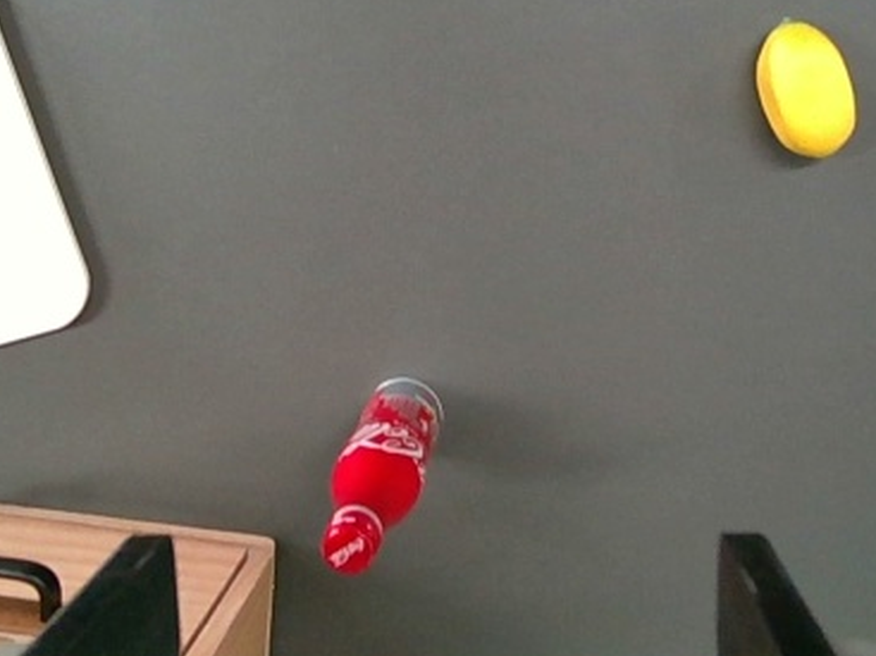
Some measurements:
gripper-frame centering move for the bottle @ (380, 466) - 5.7 centimeters left, 12.3 centimeters down
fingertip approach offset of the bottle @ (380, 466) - 35.0 centimeters
